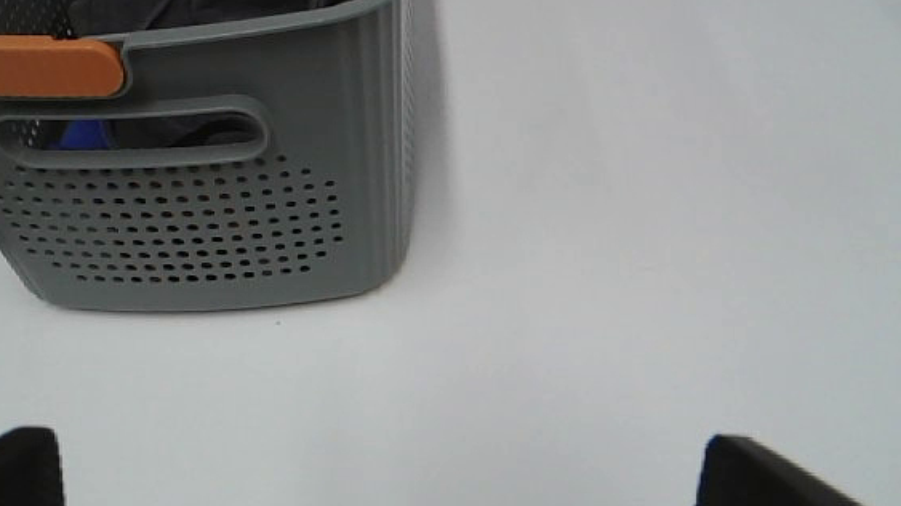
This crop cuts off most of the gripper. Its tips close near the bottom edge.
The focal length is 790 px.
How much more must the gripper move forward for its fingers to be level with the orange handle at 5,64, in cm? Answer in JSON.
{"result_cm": 22.6}
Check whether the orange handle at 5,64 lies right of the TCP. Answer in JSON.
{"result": false}
